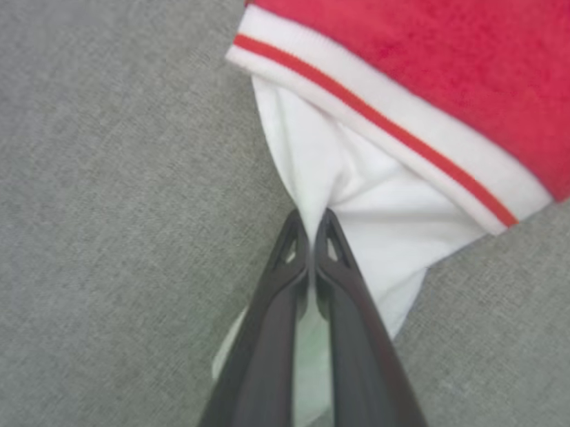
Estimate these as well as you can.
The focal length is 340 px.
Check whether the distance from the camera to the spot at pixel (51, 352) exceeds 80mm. yes
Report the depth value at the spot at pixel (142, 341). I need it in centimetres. 12.8cm
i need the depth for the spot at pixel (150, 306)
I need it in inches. 5.0in
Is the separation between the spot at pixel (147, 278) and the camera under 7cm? no
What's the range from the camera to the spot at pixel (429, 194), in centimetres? 10.4cm
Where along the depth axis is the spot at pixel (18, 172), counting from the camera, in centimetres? 13.1cm
